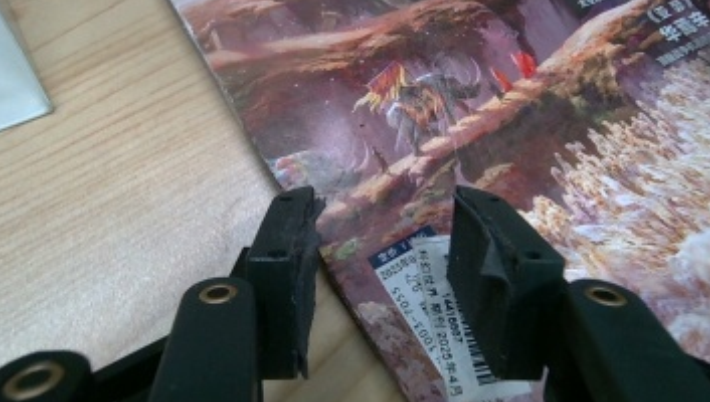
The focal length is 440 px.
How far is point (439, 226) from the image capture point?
102mm

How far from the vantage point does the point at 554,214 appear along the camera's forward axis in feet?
0.354

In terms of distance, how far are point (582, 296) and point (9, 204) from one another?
0.130m

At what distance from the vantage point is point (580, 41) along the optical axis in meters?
0.150

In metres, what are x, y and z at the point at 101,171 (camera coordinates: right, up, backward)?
(-0.068, 0.008, -0.115)

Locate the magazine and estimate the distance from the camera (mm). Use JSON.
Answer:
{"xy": [519, 109], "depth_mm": 126}

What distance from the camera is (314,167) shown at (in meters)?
0.104

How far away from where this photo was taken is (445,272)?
0.319 ft

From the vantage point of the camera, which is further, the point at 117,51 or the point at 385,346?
the point at 117,51

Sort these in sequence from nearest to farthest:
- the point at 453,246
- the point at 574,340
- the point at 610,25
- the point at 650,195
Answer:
1. the point at 574,340
2. the point at 453,246
3. the point at 650,195
4. the point at 610,25

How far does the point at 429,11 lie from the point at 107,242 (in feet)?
0.391

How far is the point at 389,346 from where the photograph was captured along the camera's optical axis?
10.3cm

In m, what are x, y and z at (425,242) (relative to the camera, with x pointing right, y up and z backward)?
(0.016, -0.009, -0.100)

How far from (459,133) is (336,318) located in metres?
0.058

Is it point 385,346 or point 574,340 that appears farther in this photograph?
point 385,346

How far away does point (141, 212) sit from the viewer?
11.2 cm

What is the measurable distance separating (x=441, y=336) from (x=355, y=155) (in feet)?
0.151

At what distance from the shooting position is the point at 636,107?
0.138 meters
